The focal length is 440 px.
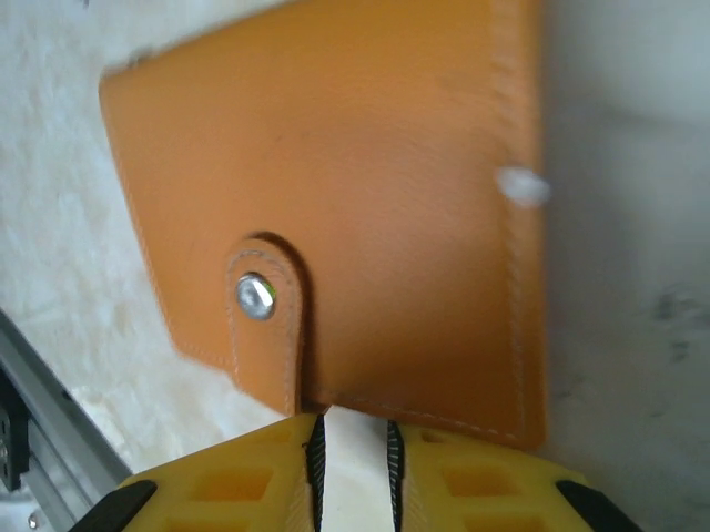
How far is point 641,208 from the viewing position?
0.06 meters

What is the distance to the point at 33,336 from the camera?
0.24m

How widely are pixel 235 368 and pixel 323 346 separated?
0.03m

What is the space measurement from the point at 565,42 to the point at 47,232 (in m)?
0.23

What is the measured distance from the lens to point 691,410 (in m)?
0.06

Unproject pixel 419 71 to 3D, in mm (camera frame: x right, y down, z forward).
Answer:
(10, -30, 66)

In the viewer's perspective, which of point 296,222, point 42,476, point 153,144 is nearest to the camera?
point 296,222

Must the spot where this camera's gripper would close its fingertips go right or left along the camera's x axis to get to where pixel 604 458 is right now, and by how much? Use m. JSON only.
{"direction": "right", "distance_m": 0.040}

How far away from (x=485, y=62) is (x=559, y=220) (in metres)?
0.03

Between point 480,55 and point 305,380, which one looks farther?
point 305,380

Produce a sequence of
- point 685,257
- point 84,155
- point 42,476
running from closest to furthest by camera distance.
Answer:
point 685,257
point 84,155
point 42,476

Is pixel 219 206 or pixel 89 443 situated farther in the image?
pixel 89 443

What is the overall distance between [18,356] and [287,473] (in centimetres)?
29.2

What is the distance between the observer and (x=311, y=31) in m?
0.07

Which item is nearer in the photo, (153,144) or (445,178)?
(445,178)

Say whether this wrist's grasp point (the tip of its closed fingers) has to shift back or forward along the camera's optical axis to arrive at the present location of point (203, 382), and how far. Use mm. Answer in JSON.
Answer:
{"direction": "forward", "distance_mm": 47}

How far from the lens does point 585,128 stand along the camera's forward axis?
0.07 metres

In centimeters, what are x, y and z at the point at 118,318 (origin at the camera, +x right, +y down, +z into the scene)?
(-9.5, 1.9, 17.3)

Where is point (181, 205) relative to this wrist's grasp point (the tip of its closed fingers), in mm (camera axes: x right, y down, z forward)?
(-44, -52, 16)

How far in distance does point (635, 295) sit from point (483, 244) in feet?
0.08

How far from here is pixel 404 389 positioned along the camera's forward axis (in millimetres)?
81

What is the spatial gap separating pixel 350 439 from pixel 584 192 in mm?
74

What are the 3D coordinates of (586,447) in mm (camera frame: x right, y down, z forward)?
(38, 29, 72)

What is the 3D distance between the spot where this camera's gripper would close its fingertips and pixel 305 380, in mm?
16

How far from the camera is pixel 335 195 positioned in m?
0.08

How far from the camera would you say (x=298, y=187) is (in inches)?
3.31

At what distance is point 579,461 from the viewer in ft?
0.24
